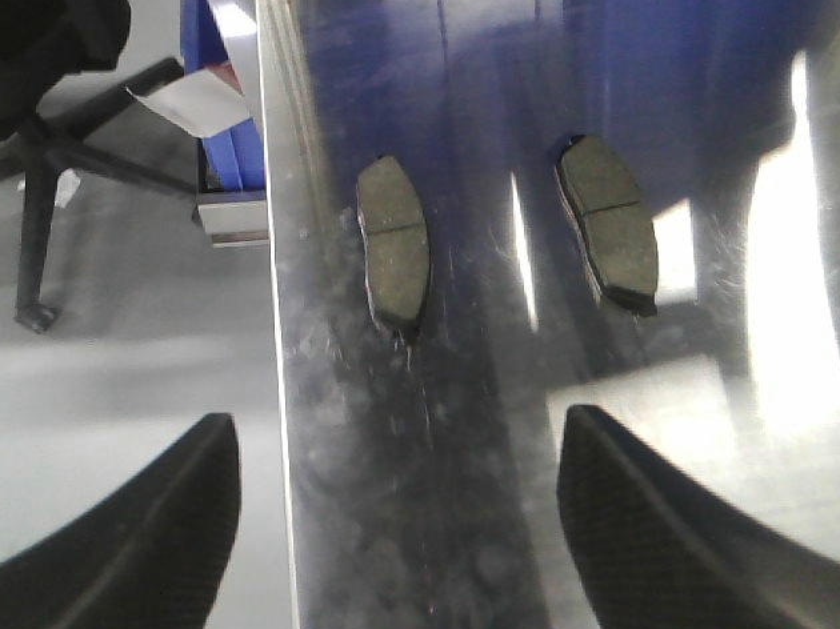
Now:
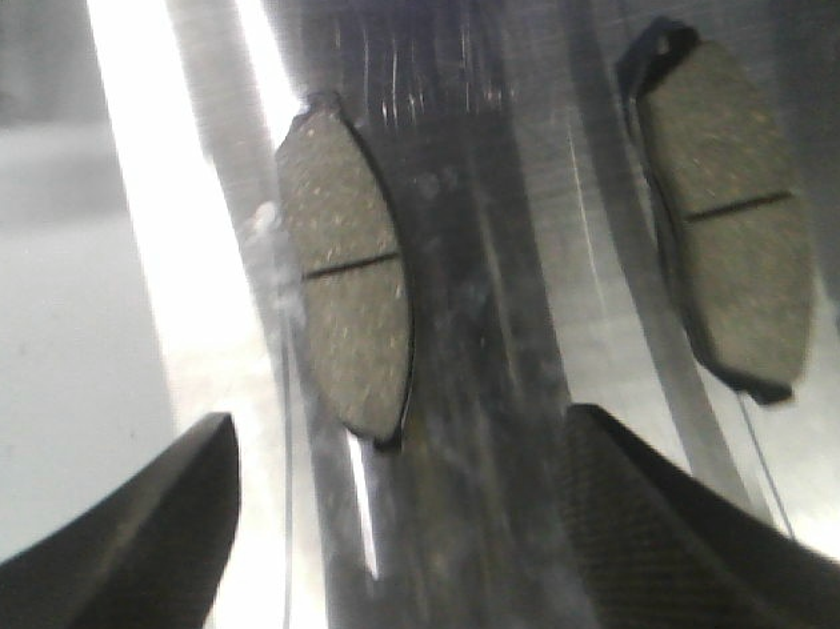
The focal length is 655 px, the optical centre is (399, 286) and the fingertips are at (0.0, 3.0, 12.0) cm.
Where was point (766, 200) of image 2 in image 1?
[627, 204]
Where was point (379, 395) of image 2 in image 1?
[408, 294]
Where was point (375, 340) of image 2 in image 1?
[408, 265]
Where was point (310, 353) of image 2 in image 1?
[369, 272]
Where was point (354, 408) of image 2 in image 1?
[392, 301]
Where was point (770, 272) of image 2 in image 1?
[632, 237]
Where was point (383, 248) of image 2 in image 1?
[415, 220]
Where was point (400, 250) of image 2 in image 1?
[425, 223]
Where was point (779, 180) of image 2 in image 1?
[632, 194]
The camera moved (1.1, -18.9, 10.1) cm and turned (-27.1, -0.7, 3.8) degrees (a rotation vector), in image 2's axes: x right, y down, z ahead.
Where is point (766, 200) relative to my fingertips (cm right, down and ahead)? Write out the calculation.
Match in image 1: (627, 204)
Lens distortion: small
Corrected for the turn = (627, 204) rotated by (27.1, 0.7, -3.8) degrees = (666, -182)
Shift in y = -182 − 200 = -382 px
Pixels from centre = -182 − 286 = -468 px
Depth = (focal length × move down − pixels from centre × move ahead) / shift = (655 × (-18.9) − (-468) × 10.1) / (-382) = (-12379.5 − (-4726.8)) / (-382) = -7652.7 / (-382) = 20.0 cm
Right of the camera ≈ 11.0 cm
Down from the camera ≈ -2.6 cm
From the fingertips = (right, down, depth) − fingertips = (11.0, -2.6, 20.0) − (0.0, 3.0, 12.0) = (11.0, -5.6, 8.0) cm
Between the fingers? no
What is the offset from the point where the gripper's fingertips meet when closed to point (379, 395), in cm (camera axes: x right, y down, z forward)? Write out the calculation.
Match in image 1: (408, 294)
Lens distortion: small
Corrected for the turn = (408, 294) rotated by (27.1, 0.7, -3.8) degrees = (407, -40)
Shift in y = -40 − 395 = -435 px
Pixels from centre = -40 − 286 = -326 px
Depth = (focal length × move down − pixels from centre × move ahead) / shift = (655 × (-18.9) − (-326) × 10.1) / (-435) = (-12379.5 − (-3292.6)) / (-435) = -9086.9 / (-435) = 20.9 cm
Right of the camera = (x − centre x) × depth / focal length = (379 − 399) × 20.9 / 655 = -0.6 cm
Down from the camera = (y − centre y) × depth / focal length = (395 − 286) × 20.9 / 655 = 3.5 cm
From the fingertips = (right, down, depth) − fingertips = (-0.6, 3.5, 20.9) − (0.0, 3.0, 12.0) = (-0.6, 0.5, 8.9) cm
Between the fingers? no
